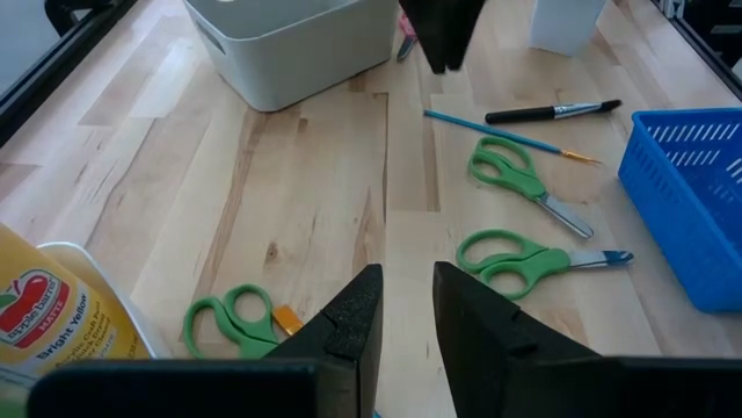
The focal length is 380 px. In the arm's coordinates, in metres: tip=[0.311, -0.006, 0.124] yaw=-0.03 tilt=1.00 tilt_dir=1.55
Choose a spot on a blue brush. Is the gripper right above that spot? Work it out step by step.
Blue brush: at (509, 136)
Going straight down, the gripper lands at: (393, 390)
Offset right in the image ≈ 0.114 m
Offset up in the image ≈ 0.220 m
Image right, in the arm's axes = (cos(yaw), sin(yaw)) = (cos(-0.03), sin(-0.03)) = (1.000, -0.030)
Image up, in the arm's axes = (-sin(yaw), cos(yaw)) = (0.030, 1.000)
Move = offset right * image right + offset up * image up = 0.114 * (1.000, -0.030) + 0.220 * (0.030, 1.000) = (0.121, 0.217) m
Goal = tip + move = (0.311, -0.006) + (0.121, 0.217) = (0.432, 0.211) m
Distance to move = sqrt(0.121^2 + 0.217^2) = 0.248 m
Lined up (within 0.02 m)? 0.248 >= 0.02, so no
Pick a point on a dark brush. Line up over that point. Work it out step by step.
Dark brush: at (552, 113)
Going straight down, the gripper lands at: (393, 390)
Offset right in the image ≈ 0.161 m
Offset up in the image ≈ 0.246 m
Image right, in the arm's axes = (cos(yaw), sin(yaw)) = (cos(-0.03), sin(-0.03)) = (1.000, -0.030)
Image up, in the arm's axes = (-sin(yaw), cos(yaw)) = (0.030, 1.000)
Move = offset right * image right + offset up * image up = 0.161 * (1.000, -0.030) + 0.246 * (0.030, 1.000) = (0.168, 0.241) m
Goal = tip + move = (0.311, -0.006) + (0.168, 0.241) = (0.479, 0.235) m
Distance to move = sqrt(0.168^2 + 0.241^2) = 0.294 m
Lined up before moving (within 0.02 m)? 0.294 >= 0.02, so no
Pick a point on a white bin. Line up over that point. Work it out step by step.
White bin: at (299, 47)
Going straight down, the gripper lands at: (393, 390)
Offset right in the image ≈ -0.079 m
Offset up in the image ≈ 0.271 m
Image right, in the arm's axes = (cos(yaw), sin(yaw)) = (cos(-0.03), sin(-0.03)) = (1.000, -0.030)
Image up, in the arm's axes = (-sin(yaw), cos(yaw)) = (0.030, 1.000)
Move = offset right * image right + offset up * image up = -0.079 * (1.000, -0.030) + 0.271 * (0.030, 1.000) = (-0.071, 0.273) m
Goal = tip + move = (0.311, -0.006) + (-0.071, 0.273) = (0.240, 0.267) m
Distance to move = sqrt((-0.071)^2 + 0.273^2) = 0.282 m
Lined up before moving (within 0.02 m)? 0.282 >= 0.02, so no
